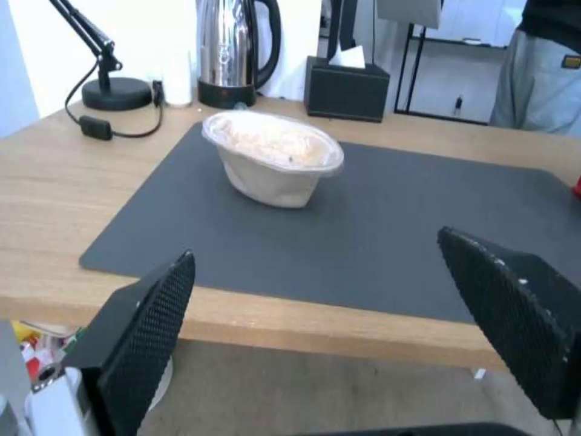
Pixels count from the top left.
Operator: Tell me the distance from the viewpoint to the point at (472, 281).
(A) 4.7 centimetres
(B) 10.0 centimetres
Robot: B
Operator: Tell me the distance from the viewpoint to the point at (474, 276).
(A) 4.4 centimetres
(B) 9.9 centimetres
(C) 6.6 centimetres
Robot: B
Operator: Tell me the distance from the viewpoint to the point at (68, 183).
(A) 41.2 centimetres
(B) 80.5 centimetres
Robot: A
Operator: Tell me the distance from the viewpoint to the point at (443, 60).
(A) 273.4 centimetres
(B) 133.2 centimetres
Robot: A
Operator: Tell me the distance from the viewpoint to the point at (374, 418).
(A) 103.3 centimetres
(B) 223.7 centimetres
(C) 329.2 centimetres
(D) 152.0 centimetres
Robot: A
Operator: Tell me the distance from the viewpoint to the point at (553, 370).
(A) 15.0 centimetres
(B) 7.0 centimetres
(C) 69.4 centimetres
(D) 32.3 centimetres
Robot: B
